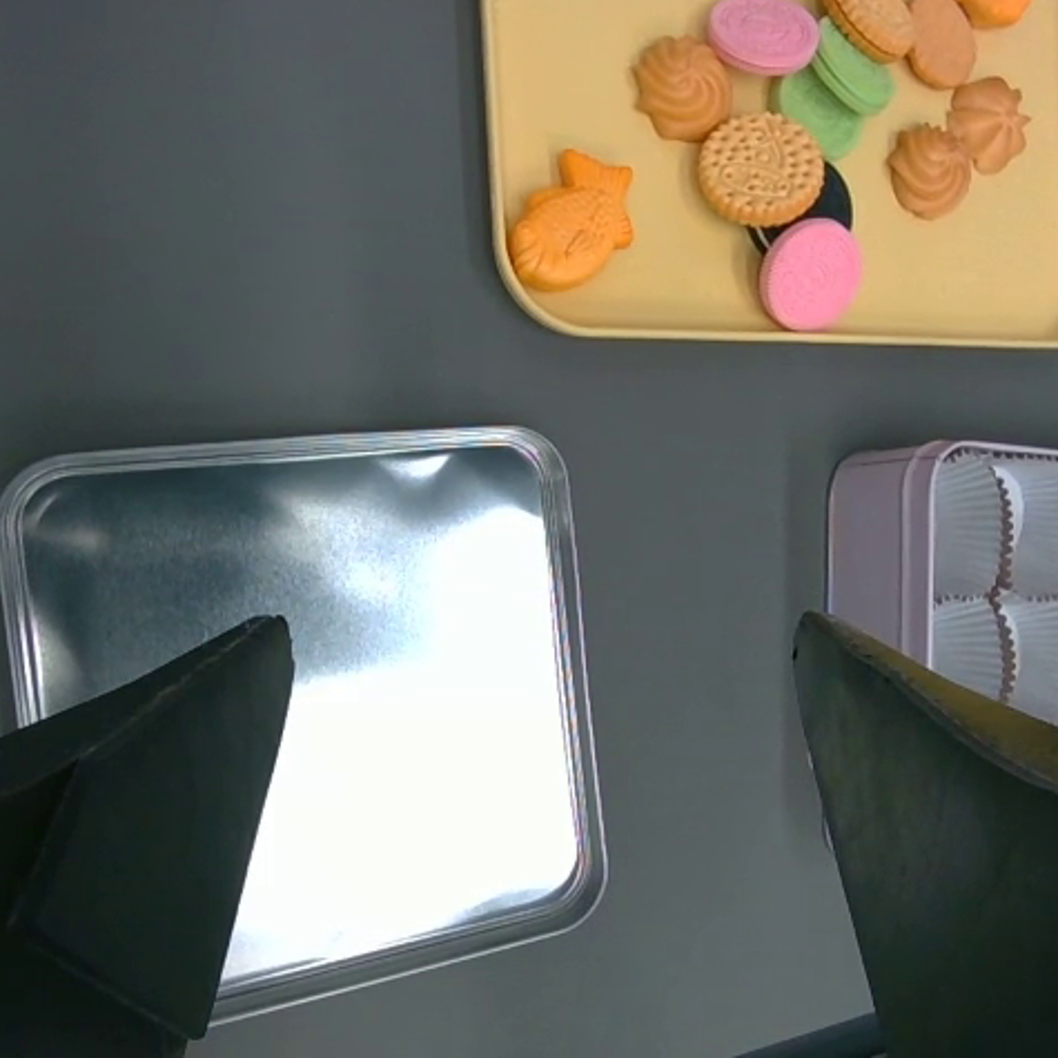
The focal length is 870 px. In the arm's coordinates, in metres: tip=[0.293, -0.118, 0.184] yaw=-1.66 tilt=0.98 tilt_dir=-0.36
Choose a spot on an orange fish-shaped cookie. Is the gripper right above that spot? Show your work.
Orange fish-shaped cookie: pixel (575, 221)
Spot straight below the gripper: (372, 607)
Error right in the image ≈ 0.068 m
Error up in the image ≈ 0.138 m
Image right, in the arm's axes = (cos(yaw), sin(yaw)) = (cos(-1.66), sin(-1.66)) = (-0.089, -0.996)
Image up, in the arm's axes = (-sin(yaw), cos(yaw)) = (0.996, -0.089)
Move = error right × image right + error up × image up = 0.068 × (-0.089, -0.996) + 0.138 × (0.996, -0.089) = (0.131, -0.080) m
New position = tip + move = (0.293, -0.118) + (0.131, -0.080) = (0.424, -0.198) m
Distance to move = √(0.131² + (-0.080)²) = 0.153 m
Lined up (within 0.02 m)? 0.153 ≥ 0.02, so no
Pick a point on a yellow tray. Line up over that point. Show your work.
Yellow tray: pixel (1005, 272)
Spot straight below the gripper: (372, 607)
Error right in the image ≈ 0.297 m
Error up in the image ≈ 0.154 m
Image right, in the arm's axes = (cos(yaw), sin(yaw)) = (cos(-1.66), sin(-1.66)) = (-0.089, -0.996)
Image up, in the arm's axes = (-sin(yaw), cos(yaw)) = (0.996, -0.089)
Move = error right × image right + error up × image up = 0.297 × (-0.089, -0.996) + 0.154 × (0.996, -0.089) = (0.127, -0.310) m
New position = tip + move = (0.293, -0.118) + (0.127, -0.310) = (0.420, -0.428) m
Distance to move = √(0.127² + (-0.310)²) = 0.335 m
Lined up before the move (within 0.02 m)? 0.335 ≥ 0.02, so no
